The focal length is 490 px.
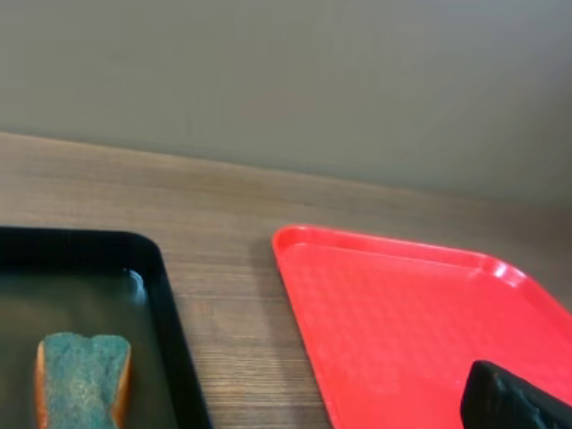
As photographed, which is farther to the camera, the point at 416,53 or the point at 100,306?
the point at 416,53

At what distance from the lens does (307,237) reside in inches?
19.80

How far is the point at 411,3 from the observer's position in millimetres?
620

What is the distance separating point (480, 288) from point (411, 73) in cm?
29.7

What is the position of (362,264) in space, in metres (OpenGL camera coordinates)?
(0.074, -0.050, -0.504)

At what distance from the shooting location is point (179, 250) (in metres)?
0.43

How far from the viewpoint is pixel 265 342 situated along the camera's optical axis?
364mm

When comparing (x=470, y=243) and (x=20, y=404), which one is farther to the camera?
(x=470, y=243)

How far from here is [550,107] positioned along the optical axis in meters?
0.77

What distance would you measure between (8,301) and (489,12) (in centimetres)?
64.9

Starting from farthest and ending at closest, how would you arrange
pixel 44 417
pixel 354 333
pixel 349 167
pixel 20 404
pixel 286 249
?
1. pixel 349 167
2. pixel 286 249
3. pixel 354 333
4. pixel 20 404
5. pixel 44 417

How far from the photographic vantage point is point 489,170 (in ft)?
2.62

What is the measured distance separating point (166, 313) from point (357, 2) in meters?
0.45

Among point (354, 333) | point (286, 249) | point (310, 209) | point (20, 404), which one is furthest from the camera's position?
point (310, 209)

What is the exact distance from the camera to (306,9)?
580 millimetres

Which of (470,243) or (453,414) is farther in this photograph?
(470,243)

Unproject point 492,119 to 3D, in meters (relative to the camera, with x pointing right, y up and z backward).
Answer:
(0.295, 0.137, -0.749)

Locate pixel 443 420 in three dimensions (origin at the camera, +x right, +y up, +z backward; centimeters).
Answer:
(10.7, -14.3, -35.2)

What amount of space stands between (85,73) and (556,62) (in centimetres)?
63.6

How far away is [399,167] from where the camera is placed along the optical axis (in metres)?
0.74

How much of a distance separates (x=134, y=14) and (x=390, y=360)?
17.08 inches

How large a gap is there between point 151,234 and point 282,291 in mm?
131

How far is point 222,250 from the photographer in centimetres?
45.3
